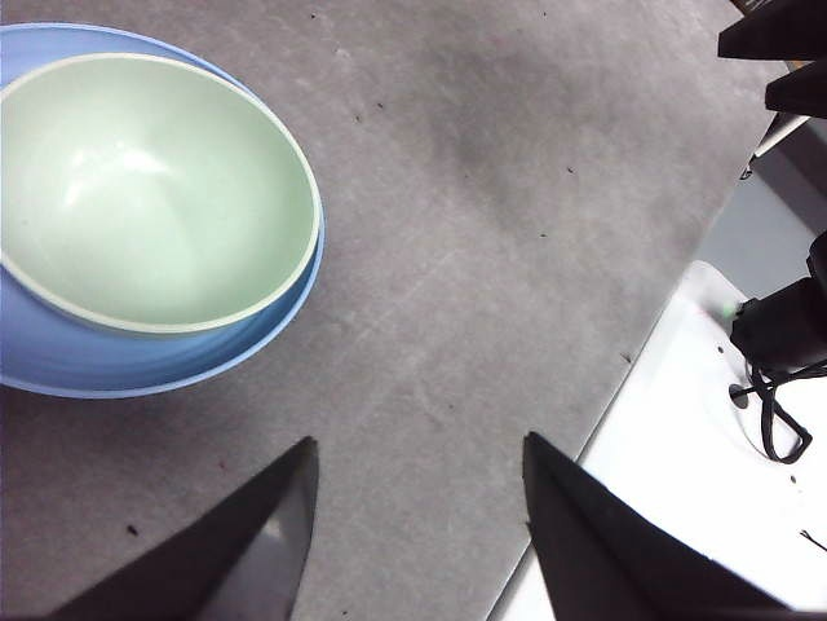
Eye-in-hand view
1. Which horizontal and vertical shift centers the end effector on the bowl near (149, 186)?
That's 13.7 cm to the left and 2.6 cm up.
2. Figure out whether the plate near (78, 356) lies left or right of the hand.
Left for the plate near (78, 356).
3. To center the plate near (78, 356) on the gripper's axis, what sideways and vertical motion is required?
In the gripper frame, pointing the fingers straight at the plate near (78, 356) calls for a shift of 13.8 cm to the left and 2.8 cm down.
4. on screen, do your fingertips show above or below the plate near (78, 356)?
In the camera image, the fingertips are below the plate near (78, 356).
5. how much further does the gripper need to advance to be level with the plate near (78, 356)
About 10.8 cm along the axis.
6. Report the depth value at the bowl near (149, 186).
Roughly 29.4 cm.
